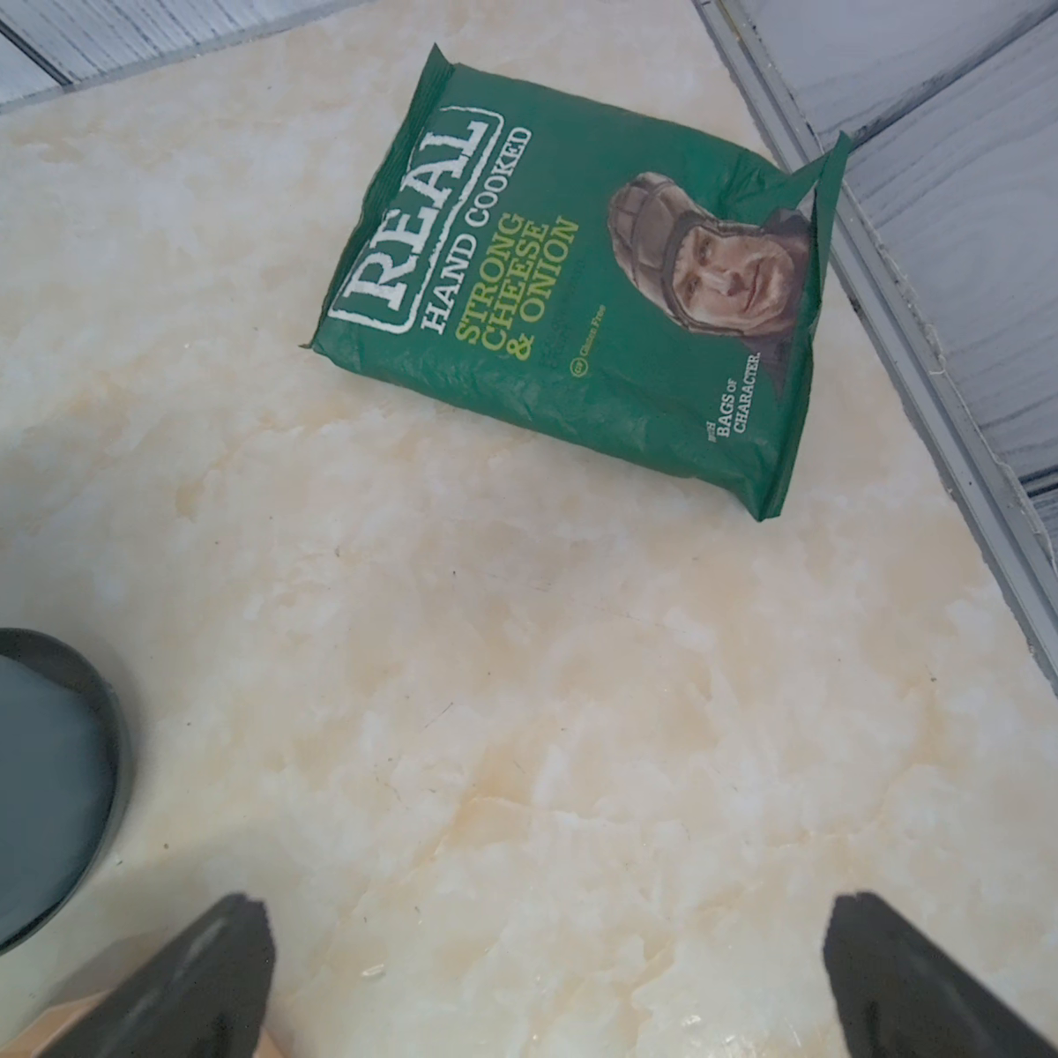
- For this image, determine the depth of the crisp bag at (577, 277).
- 11.5 inches from the camera.
- teleop here, will the crisp bag at (577, 277) fit between the pads at 6.7 inches open? Return a boolean.
- false
